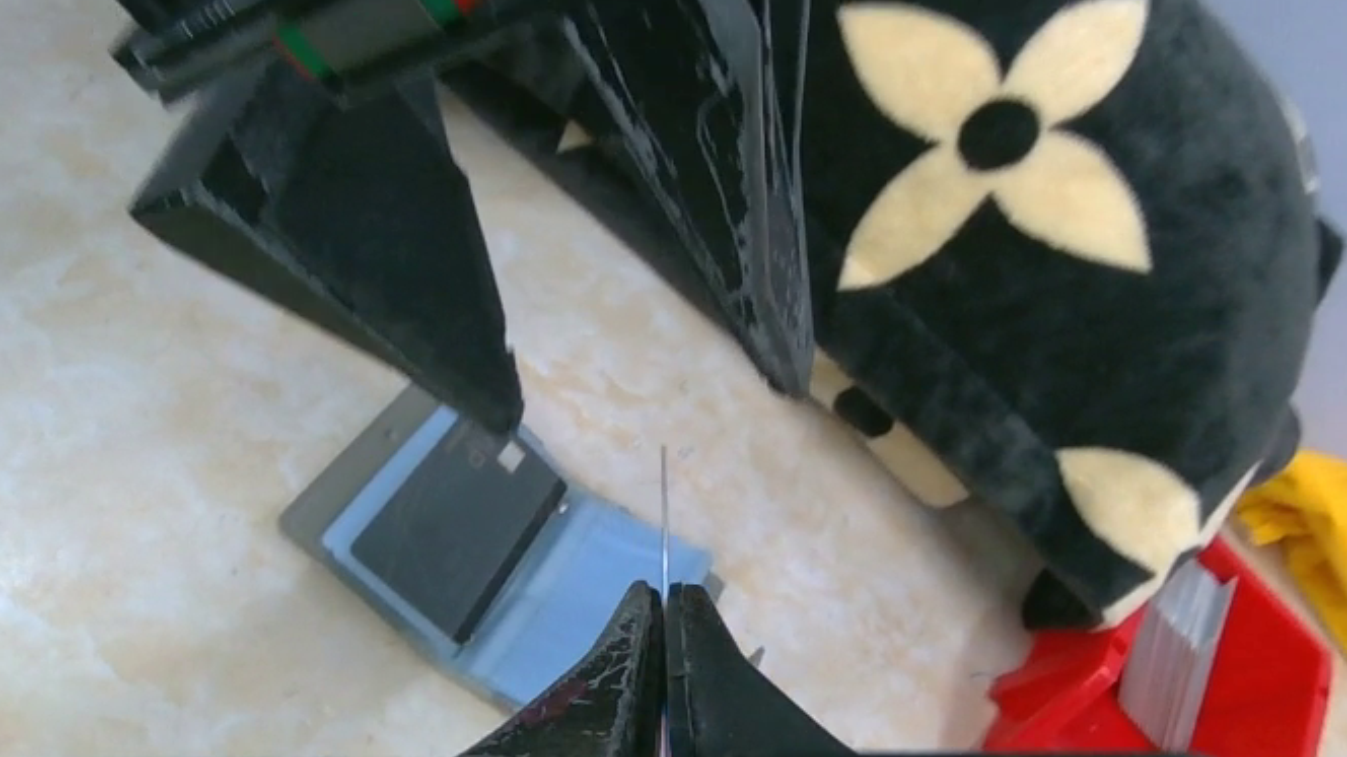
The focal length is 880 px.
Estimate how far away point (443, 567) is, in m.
0.319
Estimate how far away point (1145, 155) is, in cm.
38.0
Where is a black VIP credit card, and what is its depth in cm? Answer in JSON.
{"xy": [445, 540], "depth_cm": 32.2}
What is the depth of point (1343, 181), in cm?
55.1
